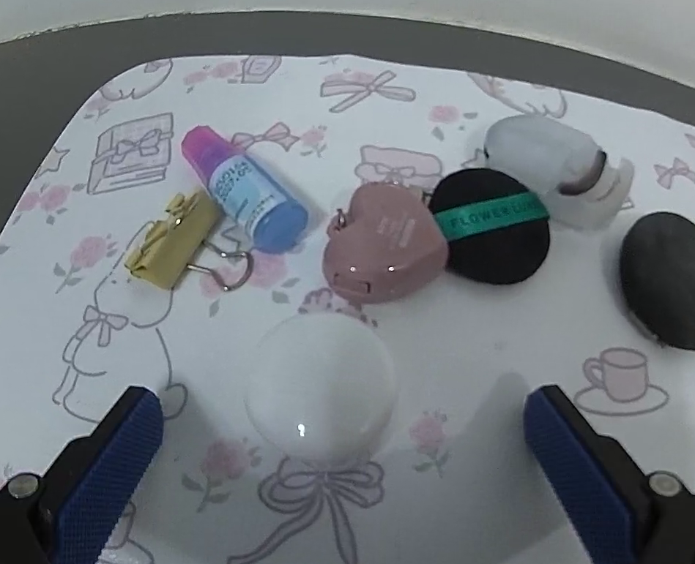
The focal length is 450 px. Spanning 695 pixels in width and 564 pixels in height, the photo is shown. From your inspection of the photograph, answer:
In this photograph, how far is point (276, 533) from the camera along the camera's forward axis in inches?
3.96

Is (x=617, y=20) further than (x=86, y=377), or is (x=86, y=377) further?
(x=617, y=20)

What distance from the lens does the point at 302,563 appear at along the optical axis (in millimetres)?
97

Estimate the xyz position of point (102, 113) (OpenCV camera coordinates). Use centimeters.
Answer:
(-11.8, -8.0, 18.2)

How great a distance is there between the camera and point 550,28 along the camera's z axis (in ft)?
0.683

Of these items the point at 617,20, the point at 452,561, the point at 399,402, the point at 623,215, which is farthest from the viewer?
the point at 617,20

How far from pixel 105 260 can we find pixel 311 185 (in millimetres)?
78

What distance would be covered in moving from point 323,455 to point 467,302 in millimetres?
63

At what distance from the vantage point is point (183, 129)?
6.79 inches

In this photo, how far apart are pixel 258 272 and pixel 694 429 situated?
15.4 cm

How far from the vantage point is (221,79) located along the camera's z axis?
190 mm

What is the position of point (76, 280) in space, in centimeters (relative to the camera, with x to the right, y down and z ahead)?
(-9.4, 0.0, 13.6)

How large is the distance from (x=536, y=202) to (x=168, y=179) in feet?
0.435

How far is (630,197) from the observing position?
0.156 m

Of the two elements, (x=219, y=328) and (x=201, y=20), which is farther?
(x=201, y=20)

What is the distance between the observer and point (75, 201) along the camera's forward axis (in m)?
0.154

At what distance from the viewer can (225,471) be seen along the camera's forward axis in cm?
10.8
